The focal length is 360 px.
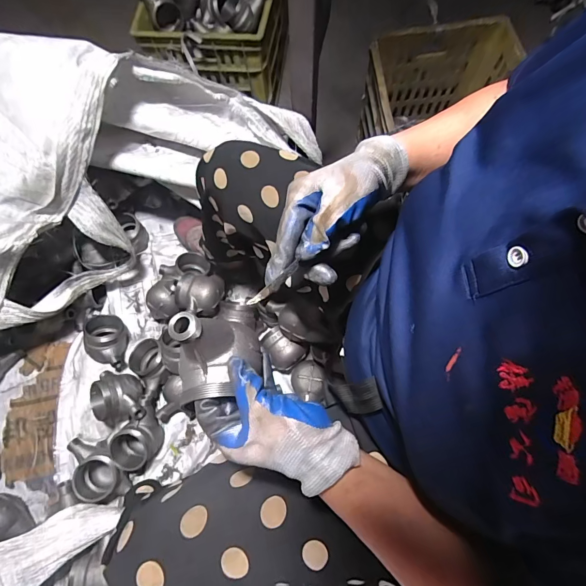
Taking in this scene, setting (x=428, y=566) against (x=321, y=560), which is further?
(x=321, y=560)

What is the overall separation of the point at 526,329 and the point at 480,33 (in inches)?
40.48

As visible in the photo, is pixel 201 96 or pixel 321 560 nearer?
pixel 321 560

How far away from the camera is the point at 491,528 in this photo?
0.205 m

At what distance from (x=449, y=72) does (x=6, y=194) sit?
42.93 inches

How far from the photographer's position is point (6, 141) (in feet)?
2.042

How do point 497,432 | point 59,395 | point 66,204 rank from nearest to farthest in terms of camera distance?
point 497,432 < point 66,204 < point 59,395

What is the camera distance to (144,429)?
70.5cm

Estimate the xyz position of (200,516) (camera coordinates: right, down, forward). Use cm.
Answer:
(-8.8, 21.2, 34.0)

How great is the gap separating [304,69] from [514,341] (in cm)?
65.4

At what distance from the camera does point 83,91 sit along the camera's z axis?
1.960 ft

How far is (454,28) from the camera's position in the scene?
2.854ft

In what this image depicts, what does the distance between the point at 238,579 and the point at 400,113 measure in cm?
117.5

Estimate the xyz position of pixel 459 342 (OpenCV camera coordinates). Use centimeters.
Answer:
(10.5, 3.1, 22.7)

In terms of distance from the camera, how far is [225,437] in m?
0.307

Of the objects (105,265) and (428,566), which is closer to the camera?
(428,566)

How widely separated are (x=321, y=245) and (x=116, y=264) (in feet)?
2.268

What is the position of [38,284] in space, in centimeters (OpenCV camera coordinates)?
(-58.8, -2.1, 83.2)

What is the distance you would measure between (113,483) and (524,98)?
86.4cm

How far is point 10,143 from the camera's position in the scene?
622 mm

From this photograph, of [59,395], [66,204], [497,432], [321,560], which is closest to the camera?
[497,432]

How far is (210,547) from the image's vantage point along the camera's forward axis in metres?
0.327

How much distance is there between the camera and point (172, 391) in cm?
72.6
